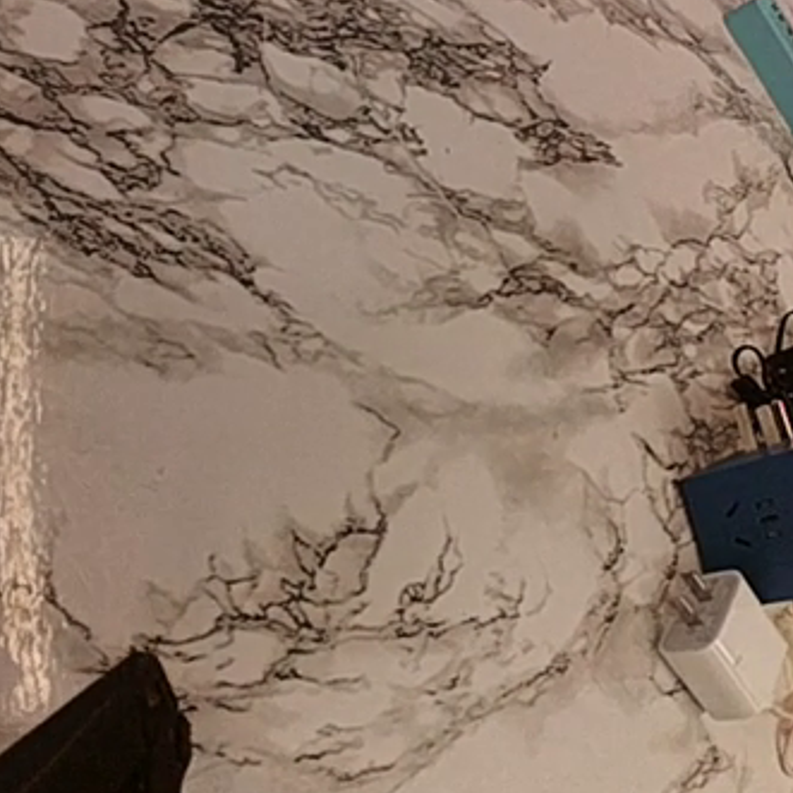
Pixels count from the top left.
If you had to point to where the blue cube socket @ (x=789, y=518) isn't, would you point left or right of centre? left
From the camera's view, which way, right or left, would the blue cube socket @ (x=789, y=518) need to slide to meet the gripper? left
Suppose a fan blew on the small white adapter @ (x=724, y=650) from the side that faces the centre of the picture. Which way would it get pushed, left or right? right
